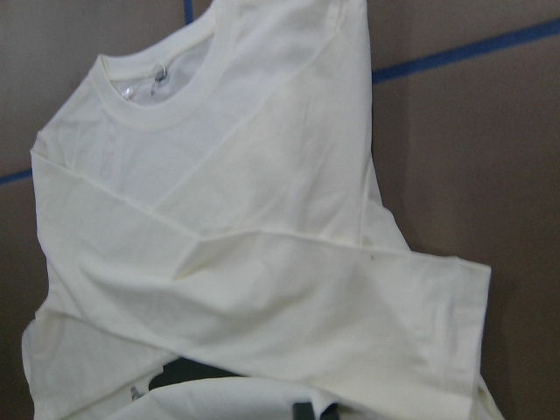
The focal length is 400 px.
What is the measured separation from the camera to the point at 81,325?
410 mm

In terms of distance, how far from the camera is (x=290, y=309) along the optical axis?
11.98 inches

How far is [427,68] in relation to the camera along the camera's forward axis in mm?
295

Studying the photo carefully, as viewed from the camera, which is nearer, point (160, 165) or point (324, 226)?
point (324, 226)

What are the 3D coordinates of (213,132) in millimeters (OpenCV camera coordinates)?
(-60, -68, 361)

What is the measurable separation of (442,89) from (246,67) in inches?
6.28

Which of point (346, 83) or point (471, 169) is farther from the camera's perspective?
point (346, 83)

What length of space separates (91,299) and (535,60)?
424 millimetres

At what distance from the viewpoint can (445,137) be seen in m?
0.29

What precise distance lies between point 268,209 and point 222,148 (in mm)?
74

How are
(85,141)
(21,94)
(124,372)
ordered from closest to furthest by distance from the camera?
1. (124,372)
2. (85,141)
3. (21,94)

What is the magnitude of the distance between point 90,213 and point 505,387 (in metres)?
0.40

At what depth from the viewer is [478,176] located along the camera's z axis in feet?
0.91

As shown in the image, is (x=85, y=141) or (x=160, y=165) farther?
(x=85, y=141)

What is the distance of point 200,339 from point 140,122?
0.22 m

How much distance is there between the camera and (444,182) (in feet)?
0.94

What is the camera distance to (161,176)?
0.39 meters

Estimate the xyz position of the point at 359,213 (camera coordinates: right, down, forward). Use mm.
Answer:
(58, 4, 302)

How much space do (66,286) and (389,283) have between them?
0.33m

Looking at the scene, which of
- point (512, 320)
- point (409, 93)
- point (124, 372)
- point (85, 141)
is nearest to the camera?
point (512, 320)

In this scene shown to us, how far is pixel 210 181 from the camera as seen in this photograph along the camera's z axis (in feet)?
1.17

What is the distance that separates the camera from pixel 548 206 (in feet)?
0.85

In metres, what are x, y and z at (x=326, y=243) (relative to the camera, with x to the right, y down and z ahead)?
(0.034, 0.026, 0.301)
